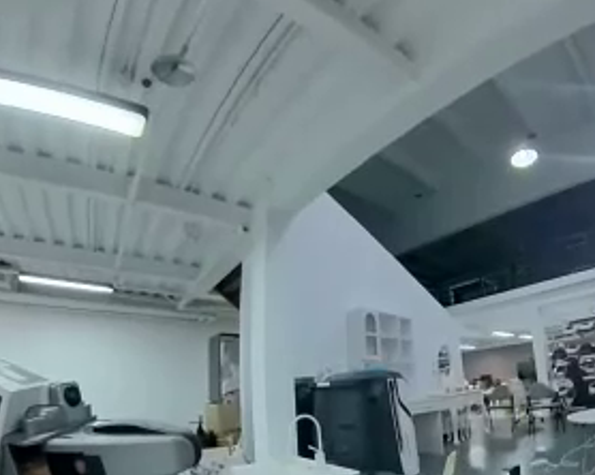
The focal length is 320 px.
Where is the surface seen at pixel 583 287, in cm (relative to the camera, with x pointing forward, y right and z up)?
(475.1, 559.6, -74.1)

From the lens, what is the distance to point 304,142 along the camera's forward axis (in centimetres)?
234.0

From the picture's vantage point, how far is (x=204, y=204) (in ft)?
9.689

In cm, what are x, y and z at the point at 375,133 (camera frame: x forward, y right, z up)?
(188.1, 43.9, 62.5)

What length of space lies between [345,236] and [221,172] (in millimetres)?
2221

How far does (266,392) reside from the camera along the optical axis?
6.935ft

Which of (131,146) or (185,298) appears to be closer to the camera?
(131,146)

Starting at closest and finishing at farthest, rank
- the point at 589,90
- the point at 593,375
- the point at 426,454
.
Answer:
the point at 426,454 < the point at 593,375 < the point at 589,90

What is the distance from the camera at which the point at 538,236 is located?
6.430m

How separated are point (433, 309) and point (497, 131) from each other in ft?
14.926

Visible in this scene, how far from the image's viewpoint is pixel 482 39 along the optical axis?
1261 millimetres

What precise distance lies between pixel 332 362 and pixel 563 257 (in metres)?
6.081

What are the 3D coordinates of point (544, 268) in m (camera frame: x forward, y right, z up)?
(6.065, 5.670, -0.487)

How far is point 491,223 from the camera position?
7.358m

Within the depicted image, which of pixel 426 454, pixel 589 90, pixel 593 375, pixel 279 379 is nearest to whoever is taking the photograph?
pixel 279 379

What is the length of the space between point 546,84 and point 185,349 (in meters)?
8.227

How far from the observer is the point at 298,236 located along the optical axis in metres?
3.945

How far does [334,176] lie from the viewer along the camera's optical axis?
2.282 meters

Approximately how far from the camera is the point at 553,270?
585.7 cm

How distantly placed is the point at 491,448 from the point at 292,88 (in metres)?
4.566

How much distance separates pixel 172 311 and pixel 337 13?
197.86 inches

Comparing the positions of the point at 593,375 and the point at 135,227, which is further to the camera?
the point at 593,375

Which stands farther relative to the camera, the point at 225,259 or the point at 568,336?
the point at 568,336
